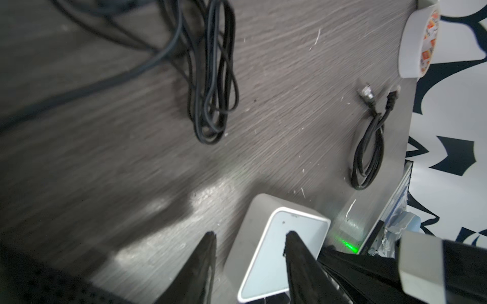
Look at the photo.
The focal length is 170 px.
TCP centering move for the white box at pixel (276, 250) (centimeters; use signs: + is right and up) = [2.3, -3.9]
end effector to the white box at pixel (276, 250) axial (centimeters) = 2.2
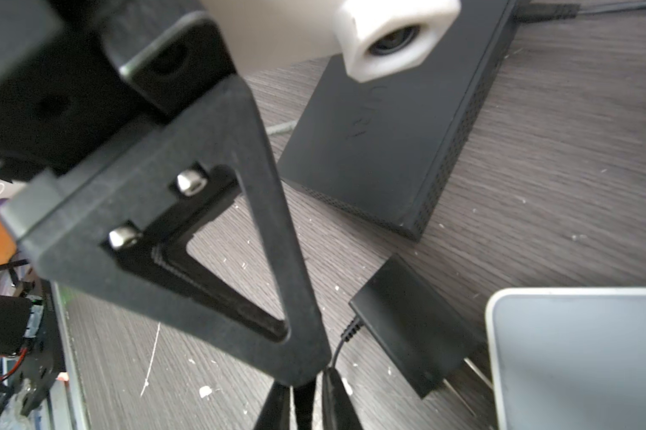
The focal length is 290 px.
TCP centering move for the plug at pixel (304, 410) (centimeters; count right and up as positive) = [0.0, -0.5]
